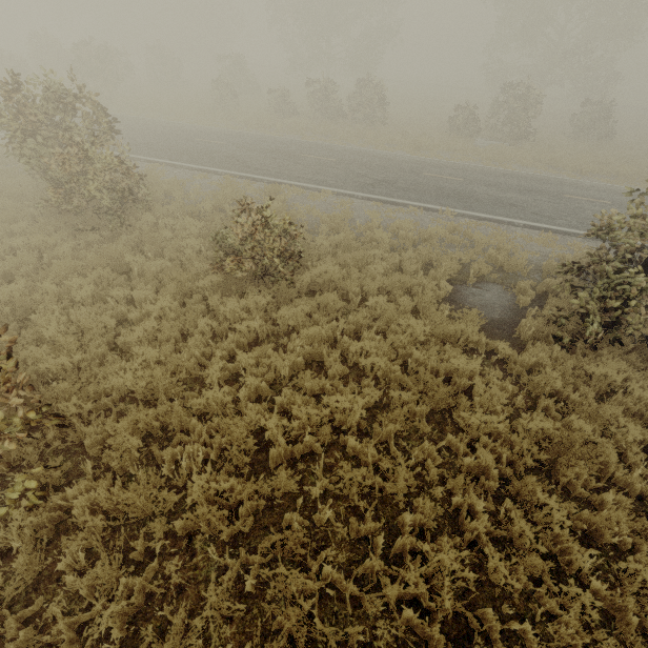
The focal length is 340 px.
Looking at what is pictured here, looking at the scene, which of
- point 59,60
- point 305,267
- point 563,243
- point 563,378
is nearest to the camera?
point 563,378

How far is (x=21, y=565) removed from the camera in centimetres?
357

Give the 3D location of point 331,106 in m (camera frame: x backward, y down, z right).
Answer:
(-23.09, -14.87, 0.54)

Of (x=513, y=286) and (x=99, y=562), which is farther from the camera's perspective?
(x=513, y=286)

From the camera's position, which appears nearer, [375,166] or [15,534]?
[15,534]

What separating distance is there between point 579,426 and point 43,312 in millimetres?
9420

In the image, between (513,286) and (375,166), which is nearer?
(513,286)

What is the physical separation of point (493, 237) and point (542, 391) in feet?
21.2

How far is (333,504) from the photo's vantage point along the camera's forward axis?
179 inches

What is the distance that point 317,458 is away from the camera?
15.1 feet

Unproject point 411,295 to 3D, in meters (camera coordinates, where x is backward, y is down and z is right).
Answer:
(-8.51, -0.73, 2.23)

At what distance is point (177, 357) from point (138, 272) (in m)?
3.92

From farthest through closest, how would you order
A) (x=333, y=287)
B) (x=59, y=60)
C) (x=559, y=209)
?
(x=59, y=60)
(x=559, y=209)
(x=333, y=287)

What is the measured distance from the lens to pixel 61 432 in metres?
5.02

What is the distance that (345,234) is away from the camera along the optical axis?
9.41 metres

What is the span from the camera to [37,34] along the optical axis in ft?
92.6

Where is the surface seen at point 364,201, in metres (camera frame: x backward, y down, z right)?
(-12.73, -4.63, 1.53)

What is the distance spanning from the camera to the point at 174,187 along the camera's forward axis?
37.8 feet
